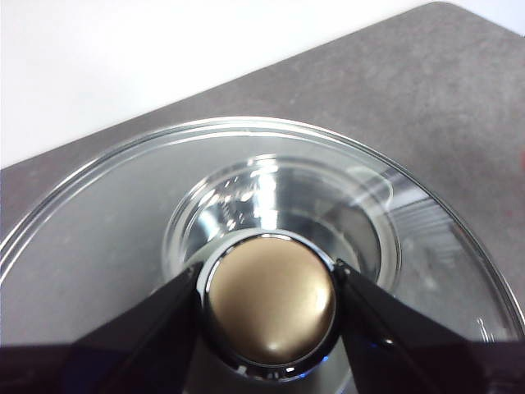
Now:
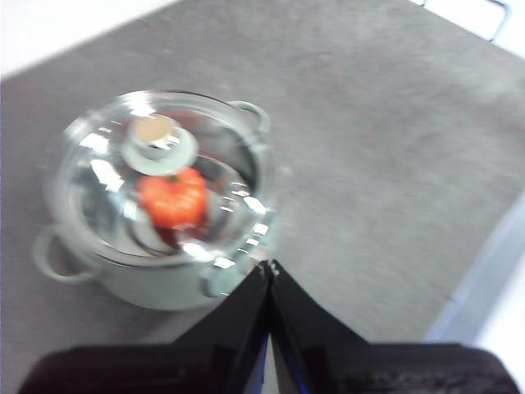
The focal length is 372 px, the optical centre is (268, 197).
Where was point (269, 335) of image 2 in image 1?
on the gripper
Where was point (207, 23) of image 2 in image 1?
[334, 74]
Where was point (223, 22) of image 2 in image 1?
[351, 74]
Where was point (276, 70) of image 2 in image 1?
[405, 127]
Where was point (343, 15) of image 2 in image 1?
[485, 72]
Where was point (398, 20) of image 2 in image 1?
out of view
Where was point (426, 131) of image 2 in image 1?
out of view
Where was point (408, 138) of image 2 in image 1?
out of view
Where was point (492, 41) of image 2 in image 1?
out of view
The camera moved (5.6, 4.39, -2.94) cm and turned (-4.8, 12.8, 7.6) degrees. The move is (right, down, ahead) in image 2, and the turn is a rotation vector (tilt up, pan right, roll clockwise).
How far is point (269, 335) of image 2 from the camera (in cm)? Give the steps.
In image 1: it moves with the camera, so can't triangulate
Depth by eye ≈ 12.2 cm
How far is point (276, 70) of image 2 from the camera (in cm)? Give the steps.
In image 1: (405, 127)
Lens distortion: small
With the camera's turn undone = (405, 127) rotated by (4.8, -12.8, -7.6) degrees = (306, 87)
Disparity in x = 306 - 276 = 30 px
Pixels from centre = 306 - 268 = 38 px
Depth = (focal length × move right - pixels from centre × move ahead) / disparity = (372 × 5.6 - 38 × (-2.94)) / 30 = (2083.2 - (-111.72)) / 30 = 2194.92 / 30 = 73.2 cm
